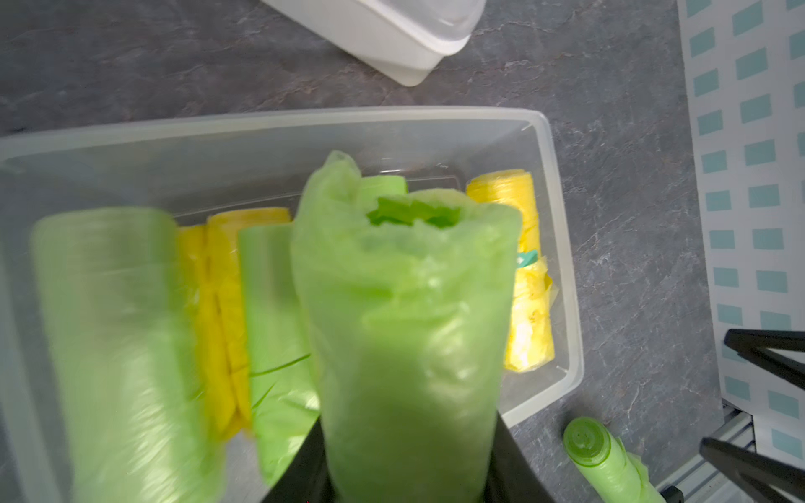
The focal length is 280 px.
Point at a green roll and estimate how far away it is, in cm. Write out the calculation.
Location: (613, 470)
Endpoints: (590, 483), (629, 453)
Size in the image = √((629 − 590)² + (483 − 453)²) = 49 px
Actual size ≈ 5.1 cm
Depth = focal length × actual size / size in the image = 280 × 5.1 / 49 = 29.1 cm
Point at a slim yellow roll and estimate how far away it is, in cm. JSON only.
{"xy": [507, 187], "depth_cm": 19.7}
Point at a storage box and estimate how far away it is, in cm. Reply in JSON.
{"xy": [454, 137], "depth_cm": 20.8}
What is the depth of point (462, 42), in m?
0.197
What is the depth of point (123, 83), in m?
0.191
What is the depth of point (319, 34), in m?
0.230
